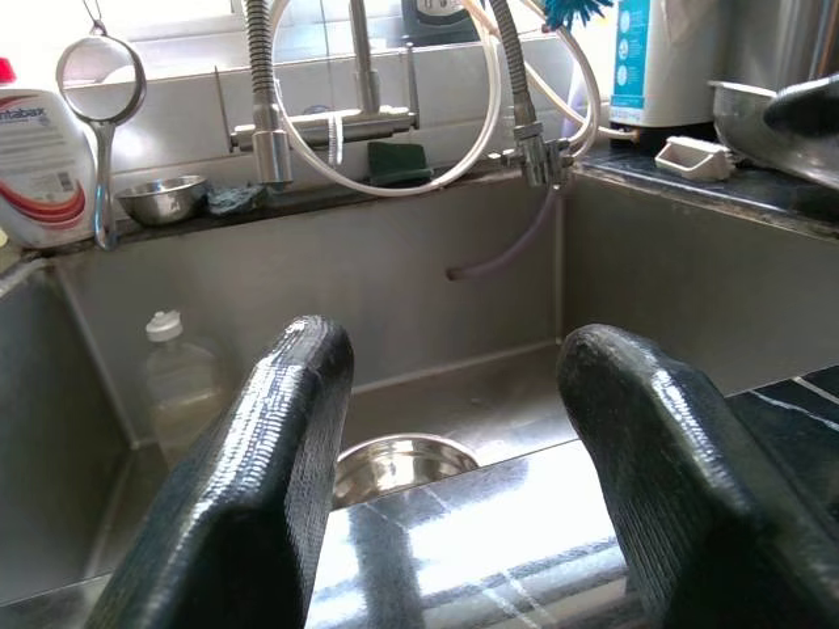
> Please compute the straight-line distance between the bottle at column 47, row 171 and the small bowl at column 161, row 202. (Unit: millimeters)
93
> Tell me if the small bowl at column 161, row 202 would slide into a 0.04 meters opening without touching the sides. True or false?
false
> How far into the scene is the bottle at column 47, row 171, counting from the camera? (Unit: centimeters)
45.8
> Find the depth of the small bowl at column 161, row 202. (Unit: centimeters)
49.0
